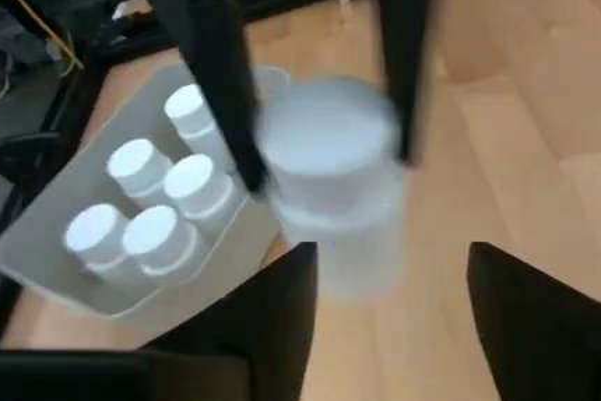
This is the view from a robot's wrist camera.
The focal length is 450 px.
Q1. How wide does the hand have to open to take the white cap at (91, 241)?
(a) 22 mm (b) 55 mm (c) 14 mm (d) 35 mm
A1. (d)

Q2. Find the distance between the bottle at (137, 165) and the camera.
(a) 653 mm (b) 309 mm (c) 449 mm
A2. (b)

